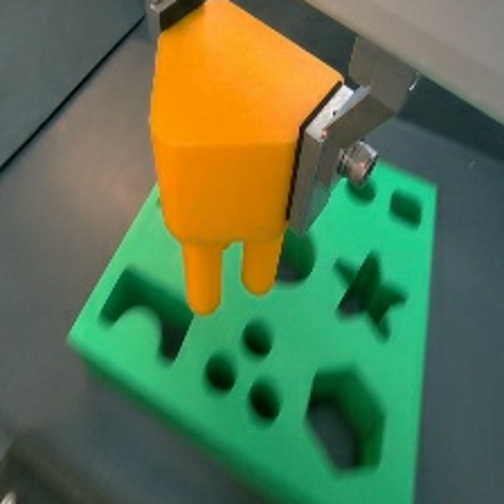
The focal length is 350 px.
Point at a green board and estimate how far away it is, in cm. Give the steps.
Position in the image: (309, 390)
Edge pixels: (80, 318), (424, 341)
Size in the image = √((424 − 80)² + (341 − 318)²) = 345 px
Actual size ≈ 24.5 cm
Distance from the camera = focal length × actual size / size in the image = 350 × 24.5 / 345 = 24.9 cm
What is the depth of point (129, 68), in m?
0.471
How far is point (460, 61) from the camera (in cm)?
5.9
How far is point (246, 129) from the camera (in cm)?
10.3
